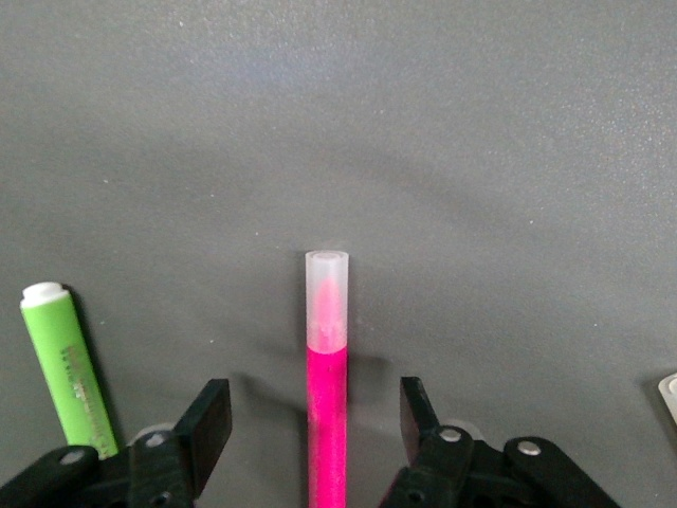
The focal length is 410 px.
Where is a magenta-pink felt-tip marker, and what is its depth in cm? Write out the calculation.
Position in the image: (327, 392)
Edge pixels: (307, 379), (347, 379)
Span in the image = 347 − 307 = 40 px
True span ≈ 1.5 cm
Distance = focal length × true span / span in the image = 410 × 1.5 / 40 = 15.4 cm
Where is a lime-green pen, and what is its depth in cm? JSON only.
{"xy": [69, 365], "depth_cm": 15.5}
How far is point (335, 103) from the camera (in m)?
0.136
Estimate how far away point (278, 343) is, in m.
0.159
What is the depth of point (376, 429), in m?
0.166
